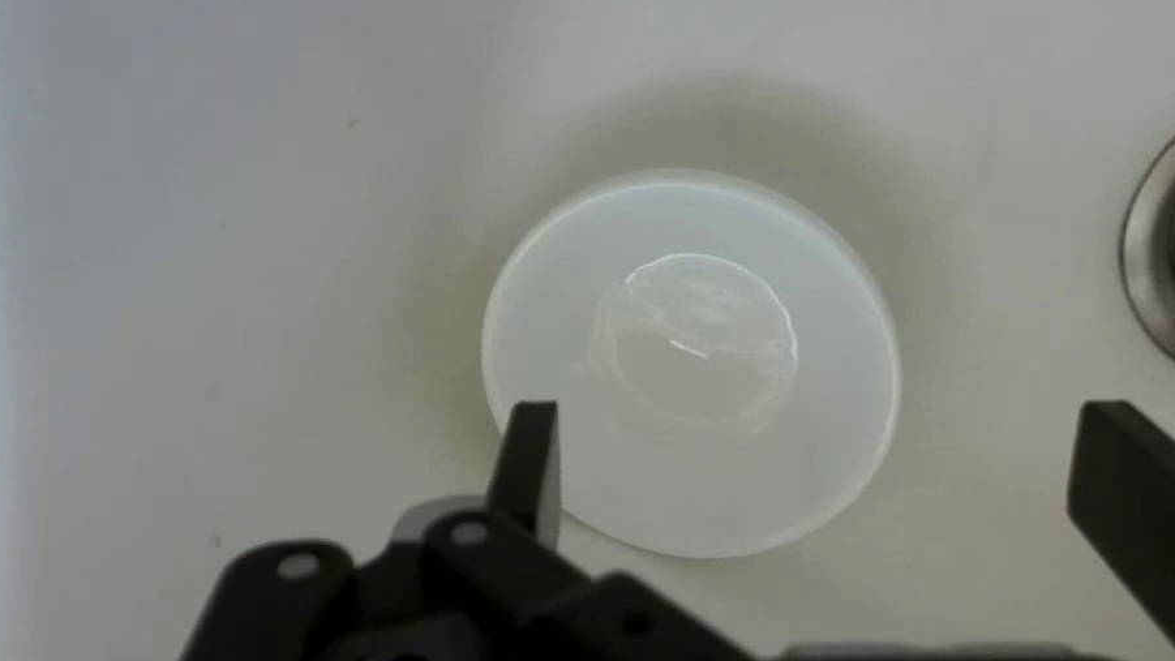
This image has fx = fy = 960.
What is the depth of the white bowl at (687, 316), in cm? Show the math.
Physical size: about 13.9 cm
Edge pixels: (570, 201), (821, 523)
Size in the image = sqrt((821 - 570)^2 + (523 - 201)^2) = 408 px
Distance = focal length * physical size / size in the image = 960 * 13.9 / 408 = 32.7 cm
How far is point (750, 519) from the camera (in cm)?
34.3
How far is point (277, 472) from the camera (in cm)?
41.0
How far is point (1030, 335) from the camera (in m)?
0.31
